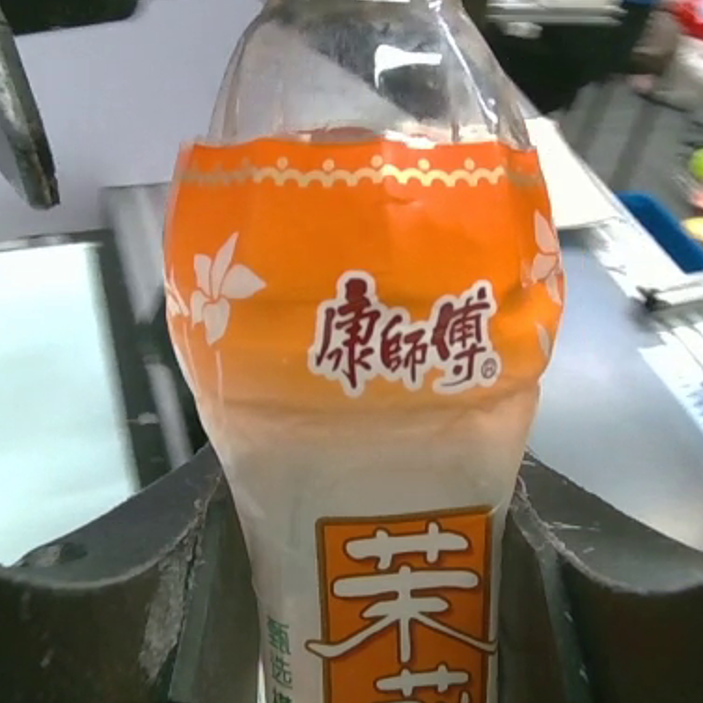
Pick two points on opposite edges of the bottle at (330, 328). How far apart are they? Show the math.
Physical size ≈ 5.1 cm
Endpoints: (170, 328), (556, 328)
Size in pixels = 556 − 170 = 386 px
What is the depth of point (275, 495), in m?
0.092
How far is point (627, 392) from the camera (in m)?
0.700
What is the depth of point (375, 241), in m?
0.082
